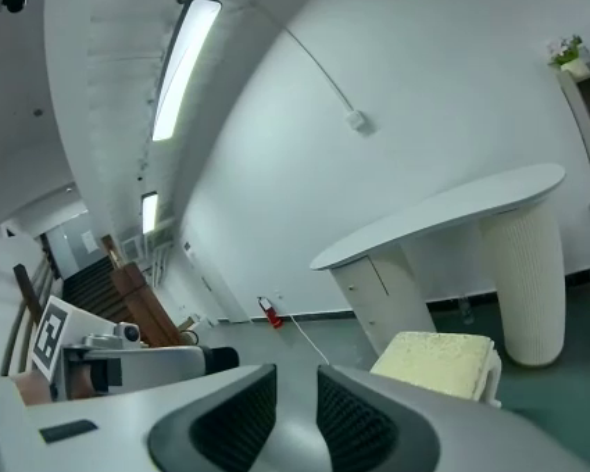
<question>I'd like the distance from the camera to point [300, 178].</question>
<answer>151 centimetres.</answer>
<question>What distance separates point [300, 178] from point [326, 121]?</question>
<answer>43 centimetres.</answer>
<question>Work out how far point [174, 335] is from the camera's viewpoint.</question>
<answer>94 centimetres.</answer>
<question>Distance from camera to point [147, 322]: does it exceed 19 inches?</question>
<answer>Yes.</answer>
